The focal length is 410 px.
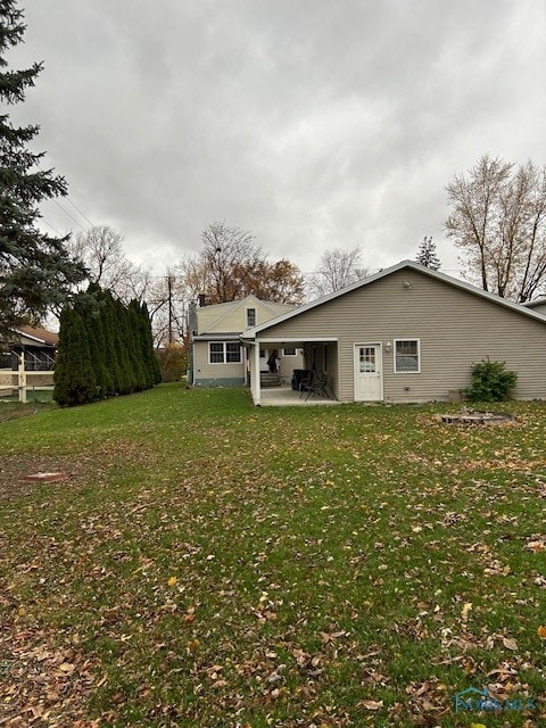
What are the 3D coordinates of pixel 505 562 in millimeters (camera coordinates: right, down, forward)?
(2009, 1714, 3580)

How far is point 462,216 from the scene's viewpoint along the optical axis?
28719 mm

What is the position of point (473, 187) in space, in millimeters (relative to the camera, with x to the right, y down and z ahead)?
(13606, -11987, 28094)

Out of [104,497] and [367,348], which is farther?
[367,348]

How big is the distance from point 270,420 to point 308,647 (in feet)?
30.0

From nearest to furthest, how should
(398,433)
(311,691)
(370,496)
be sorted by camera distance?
(311,691), (370,496), (398,433)

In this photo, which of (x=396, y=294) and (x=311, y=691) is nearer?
(x=311, y=691)

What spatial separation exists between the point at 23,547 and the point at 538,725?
5.00 metres

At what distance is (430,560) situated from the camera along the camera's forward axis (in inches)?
147

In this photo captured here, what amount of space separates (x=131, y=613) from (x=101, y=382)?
16.9 m

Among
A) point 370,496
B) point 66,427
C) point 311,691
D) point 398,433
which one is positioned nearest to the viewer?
point 311,691

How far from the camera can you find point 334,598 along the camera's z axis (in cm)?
330

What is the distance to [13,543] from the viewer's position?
4879 mm

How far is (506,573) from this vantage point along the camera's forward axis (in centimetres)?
340

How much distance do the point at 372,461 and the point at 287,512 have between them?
258cm

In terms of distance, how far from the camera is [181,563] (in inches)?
163

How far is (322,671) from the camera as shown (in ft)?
8.49

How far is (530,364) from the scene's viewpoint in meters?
14.5

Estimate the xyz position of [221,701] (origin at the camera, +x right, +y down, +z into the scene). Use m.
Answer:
(-0.31, 2.00, 2.46)

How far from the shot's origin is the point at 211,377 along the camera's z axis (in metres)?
23.5

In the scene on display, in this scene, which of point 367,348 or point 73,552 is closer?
point 73,552

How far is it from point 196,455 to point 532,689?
22.6 ft

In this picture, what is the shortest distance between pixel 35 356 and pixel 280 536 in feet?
96.1
